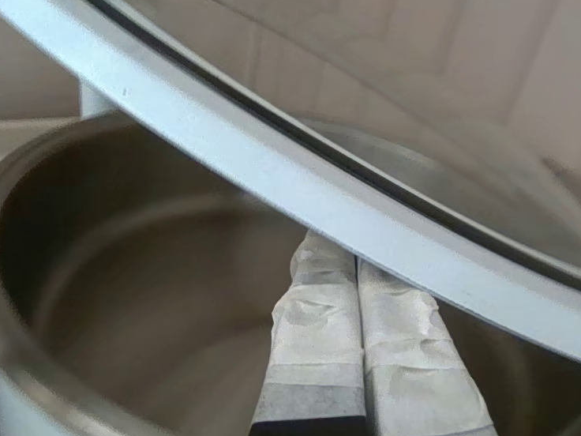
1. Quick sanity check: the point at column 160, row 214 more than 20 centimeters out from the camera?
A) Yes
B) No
A) Yes
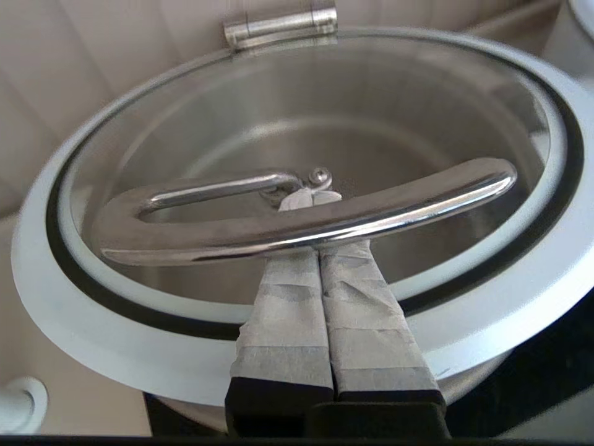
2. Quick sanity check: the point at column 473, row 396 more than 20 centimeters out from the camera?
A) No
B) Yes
B) Yes
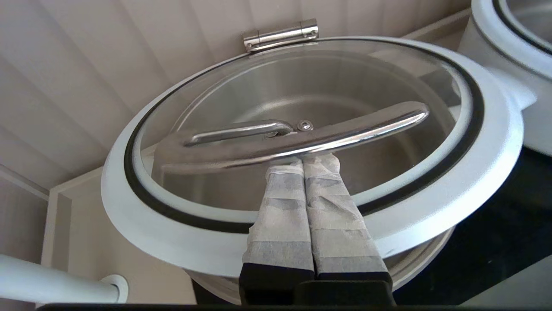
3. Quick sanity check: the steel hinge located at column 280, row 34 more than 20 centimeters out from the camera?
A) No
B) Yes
B) Yes
